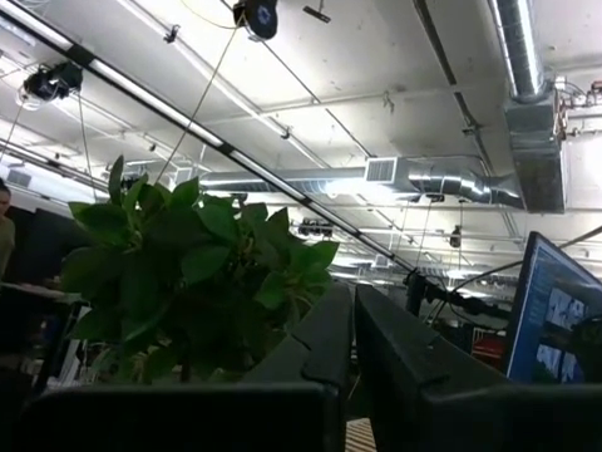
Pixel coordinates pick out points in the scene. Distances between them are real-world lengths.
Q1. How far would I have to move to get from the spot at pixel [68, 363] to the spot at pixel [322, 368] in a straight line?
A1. 3.89 metres

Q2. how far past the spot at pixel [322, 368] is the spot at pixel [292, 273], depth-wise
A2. 0.23 metres

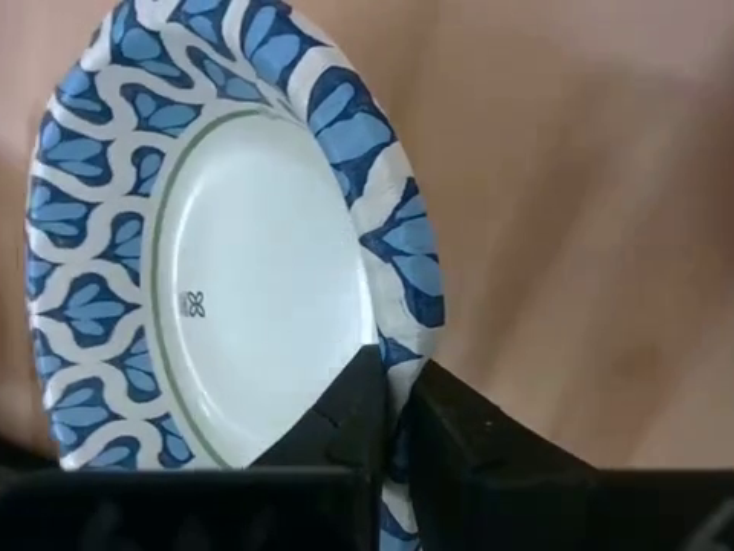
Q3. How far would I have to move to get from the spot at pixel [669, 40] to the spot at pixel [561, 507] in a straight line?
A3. 0.18 metres

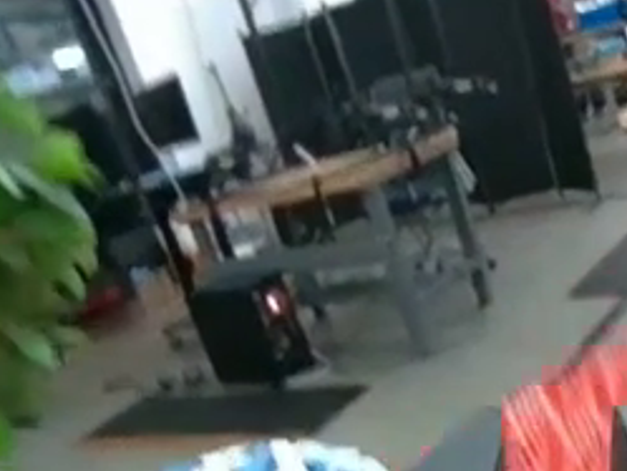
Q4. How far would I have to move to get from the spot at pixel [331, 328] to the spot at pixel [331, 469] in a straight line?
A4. 4.13 metres

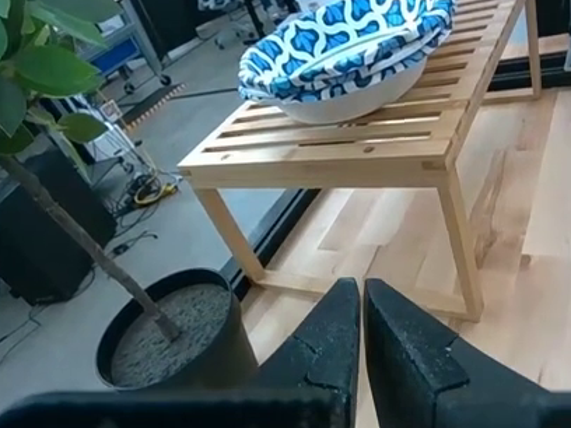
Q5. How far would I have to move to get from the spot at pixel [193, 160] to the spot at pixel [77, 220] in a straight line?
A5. 2.38 metres

